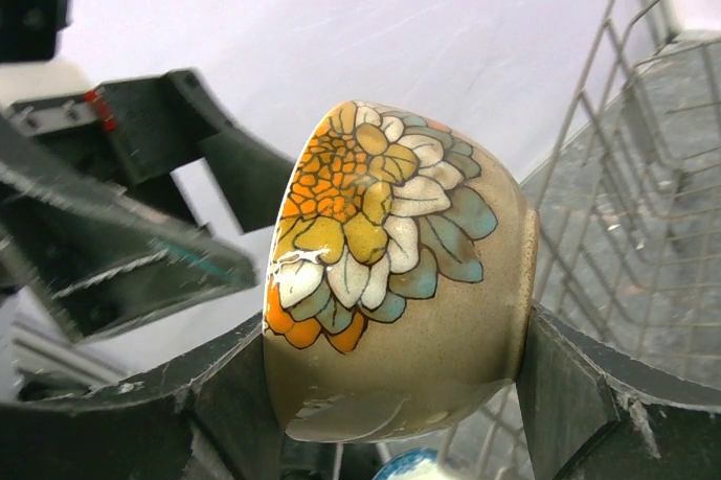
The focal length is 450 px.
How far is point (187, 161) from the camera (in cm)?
25.0
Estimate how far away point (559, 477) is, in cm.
9.4
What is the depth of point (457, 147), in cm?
12.7
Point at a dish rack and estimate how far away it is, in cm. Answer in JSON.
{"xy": [693, 199], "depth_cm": 50.4}
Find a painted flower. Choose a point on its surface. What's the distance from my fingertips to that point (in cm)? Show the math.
Where the fingertips would meet: at (404, 303), depth ≈ 15.0 cm
Painted flower: at (384, 219), depth ≈ 10.8 cm
Forward = object depth − fingertip depth = 10.8 − 15.0 = -4.2 cm
Right of the fingertips ≈ -0.4 cm
Down from the fingertips ≈ -2.5 cm
Distance = √(forward² + right² + down²) = √((-4.2)² + (-0.4)² + (-2.5)²) = 4.9 cm
